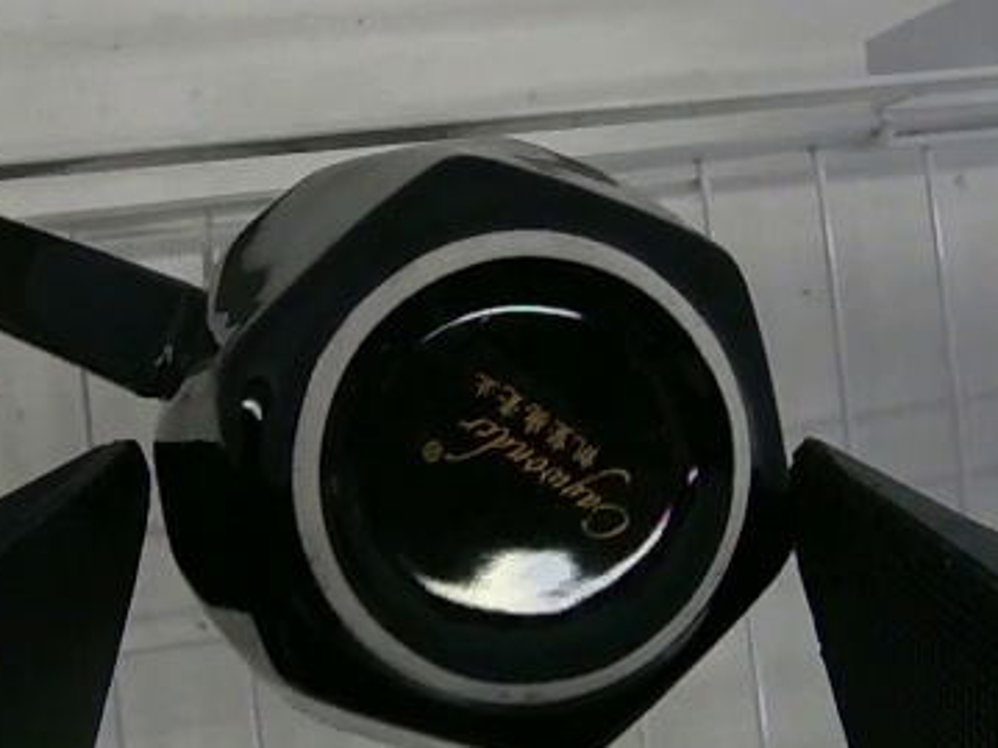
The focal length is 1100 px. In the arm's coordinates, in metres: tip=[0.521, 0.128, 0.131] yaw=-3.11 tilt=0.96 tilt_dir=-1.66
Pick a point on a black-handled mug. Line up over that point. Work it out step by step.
Black-handled mug: at (468, 451)
Going straight down, the gripper lands at: (459, 435)
Error right in the image ~ -0.005 m
Error up in the image ~ 0.000 m
Image right, in the arm's axes = (cos(yaw), sin(yaw)) = (cos(-3.11), sin(-3.11)) = (-1.000, -0.032)
Image up, in the arm's axes = (-sin(yaw), cos(yaw)) = (0.032, -1.000)
Move = error right * image right + error up * image up = -0.005 * (-1.000, -0.032) + 0.000 * (0.032, -1.000) = (0.005, 0.000) m
New position = tip + move = (0.521, 0.128) + (0.005, 0.000) = (0.526, 0.128) m
Distance to move = sqrt(0.005**2 + 0.000**2) = 0.005 m
Lined up before the move (within 0.02 m)? 0.005 < 0.02, so yes
